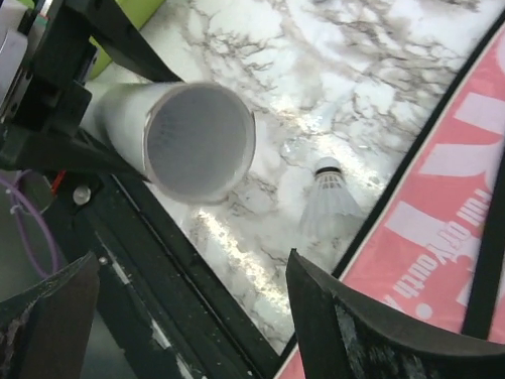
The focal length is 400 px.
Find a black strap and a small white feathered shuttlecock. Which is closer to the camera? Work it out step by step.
Black strap: pixel (480, 311), depth ≈ 29.9 cm
Small white feathered shuttlecock: pixel (332, 216), depth ≈ 41.1 cm
Depths: 29.9 < 41.1
Answer: black strap
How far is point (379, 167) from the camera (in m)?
0.40
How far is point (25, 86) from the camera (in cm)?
21.8
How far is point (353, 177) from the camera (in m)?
0.41
